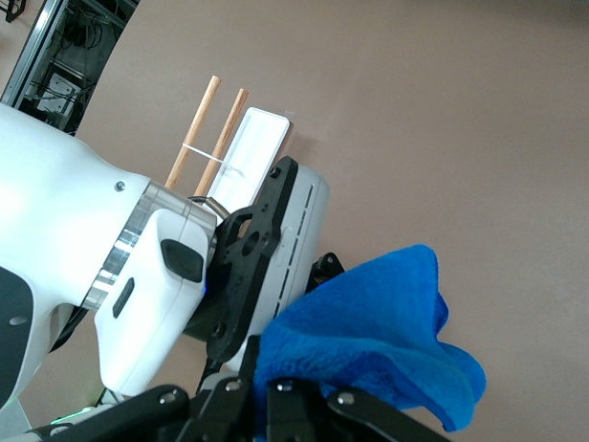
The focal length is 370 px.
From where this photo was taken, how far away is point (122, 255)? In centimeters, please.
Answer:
19.4 centimeters
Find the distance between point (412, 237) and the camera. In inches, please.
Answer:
20.5 inches
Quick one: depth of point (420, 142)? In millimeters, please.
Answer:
543 millimeters
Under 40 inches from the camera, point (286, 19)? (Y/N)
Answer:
Y
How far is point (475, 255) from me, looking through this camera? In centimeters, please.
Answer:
47.4 centimeters
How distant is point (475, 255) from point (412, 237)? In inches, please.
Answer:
3.3 inches
